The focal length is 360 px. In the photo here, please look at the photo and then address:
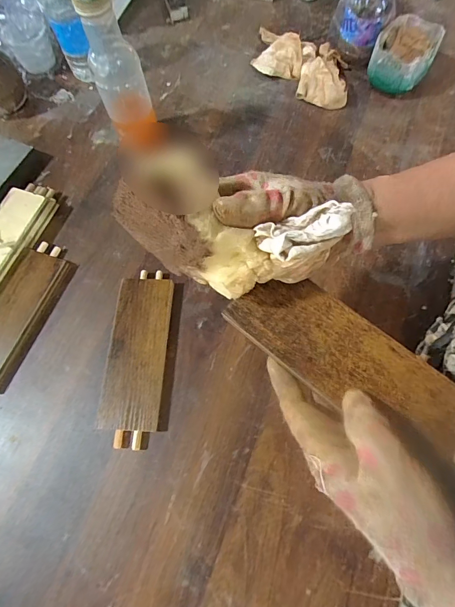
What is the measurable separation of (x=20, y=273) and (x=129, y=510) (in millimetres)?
306

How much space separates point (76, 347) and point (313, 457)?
31.6 cm

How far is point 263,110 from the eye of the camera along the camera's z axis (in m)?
0.561

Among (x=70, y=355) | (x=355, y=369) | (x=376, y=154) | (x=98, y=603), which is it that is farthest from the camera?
(x=376, y=154)

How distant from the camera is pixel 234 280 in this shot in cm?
23.2

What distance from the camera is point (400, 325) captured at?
0.425 m

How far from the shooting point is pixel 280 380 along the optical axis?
26.7 centimetres

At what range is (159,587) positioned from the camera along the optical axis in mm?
353

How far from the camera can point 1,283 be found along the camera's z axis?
1.474 ft

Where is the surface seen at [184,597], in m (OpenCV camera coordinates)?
(-0.039, 0.272, 0.349)

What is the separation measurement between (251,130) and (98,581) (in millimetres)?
589

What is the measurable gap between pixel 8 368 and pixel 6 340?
33mm

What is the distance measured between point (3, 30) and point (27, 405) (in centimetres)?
56.2

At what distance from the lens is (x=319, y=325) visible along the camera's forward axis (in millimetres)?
267

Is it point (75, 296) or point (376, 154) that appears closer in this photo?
point (75, 296)

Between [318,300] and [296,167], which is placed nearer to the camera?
[318,300]

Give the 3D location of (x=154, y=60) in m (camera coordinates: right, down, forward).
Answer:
(-0.127, -0.426, 0.606)

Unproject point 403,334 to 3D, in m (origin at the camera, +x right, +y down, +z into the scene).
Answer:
(0.207, 0.035, 0.420)

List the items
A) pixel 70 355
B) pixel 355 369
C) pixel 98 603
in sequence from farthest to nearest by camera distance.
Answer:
1. pixel 70 355
2. pixel 98 603
3. pixel 355 369

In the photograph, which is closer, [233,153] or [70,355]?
[70,355]

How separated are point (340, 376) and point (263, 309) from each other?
73mm

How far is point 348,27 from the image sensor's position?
0.531 m

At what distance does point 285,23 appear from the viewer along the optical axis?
61.9 cm
